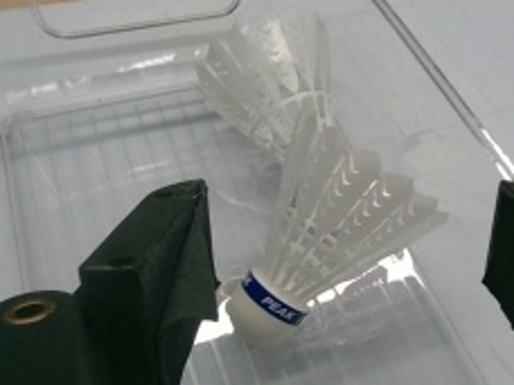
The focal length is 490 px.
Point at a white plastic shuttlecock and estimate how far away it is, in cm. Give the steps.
Location: (264, 66)
Endpoints: (211, 107), (328, 72)
Size in pixels = √((328 − 211)² + (107 − 72)²) = 122 px
Physical size ≈ 5.2 cm
Distance from the camera = focal length × physical size / size in pixels = 490 × 5.2 / 122 = 20.9 cm
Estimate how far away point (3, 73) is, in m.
0.243
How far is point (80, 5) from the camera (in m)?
0.278
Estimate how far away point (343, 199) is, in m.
0.153
